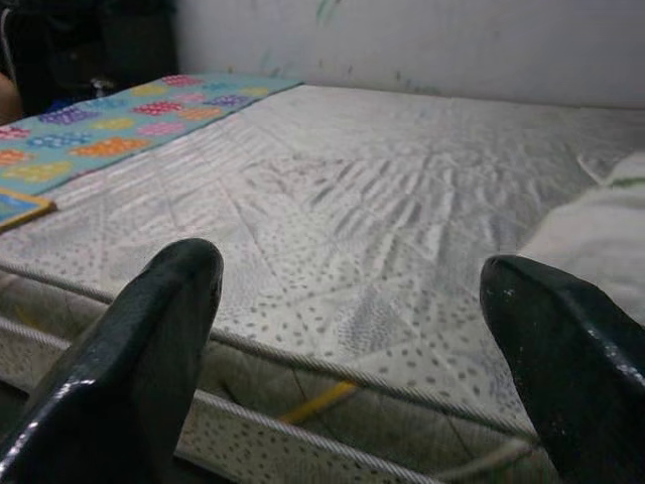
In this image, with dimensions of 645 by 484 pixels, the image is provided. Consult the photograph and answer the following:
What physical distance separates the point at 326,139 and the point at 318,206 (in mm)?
380

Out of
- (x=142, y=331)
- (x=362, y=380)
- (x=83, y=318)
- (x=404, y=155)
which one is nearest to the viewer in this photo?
(x=142, y=331)

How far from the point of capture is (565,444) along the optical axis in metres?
0.07

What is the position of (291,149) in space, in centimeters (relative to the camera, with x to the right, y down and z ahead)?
(-7.1, -20.8, 93.9)

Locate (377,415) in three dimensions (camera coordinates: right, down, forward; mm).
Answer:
(49, 156, 366)

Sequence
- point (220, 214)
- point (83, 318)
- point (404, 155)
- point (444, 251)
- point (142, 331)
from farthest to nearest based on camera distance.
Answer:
point (404, 155), point (220, 214), point (444, 251), point (83, 318), point (142, 331)

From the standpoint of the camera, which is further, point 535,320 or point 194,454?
point 194,454

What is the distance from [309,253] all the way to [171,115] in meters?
0.87

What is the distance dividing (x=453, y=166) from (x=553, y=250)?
457 millimetres

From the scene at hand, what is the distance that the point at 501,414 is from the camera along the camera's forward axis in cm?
34.3

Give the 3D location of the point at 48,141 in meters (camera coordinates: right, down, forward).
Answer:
(-0.665, -0.241, 0.996)

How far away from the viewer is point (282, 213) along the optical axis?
66.1cm

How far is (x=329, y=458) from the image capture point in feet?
1.31

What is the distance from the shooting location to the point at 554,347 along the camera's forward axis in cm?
7.2

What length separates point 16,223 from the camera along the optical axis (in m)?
0.63

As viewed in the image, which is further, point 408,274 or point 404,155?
point 404,155

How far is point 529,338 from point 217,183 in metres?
0.74

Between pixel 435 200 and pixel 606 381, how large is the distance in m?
0.68

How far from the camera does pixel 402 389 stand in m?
0.36

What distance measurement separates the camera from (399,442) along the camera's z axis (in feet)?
1.18

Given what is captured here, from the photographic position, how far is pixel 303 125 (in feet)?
3.69

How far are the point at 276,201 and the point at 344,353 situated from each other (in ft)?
1.19

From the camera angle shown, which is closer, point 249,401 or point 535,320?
point 535,320
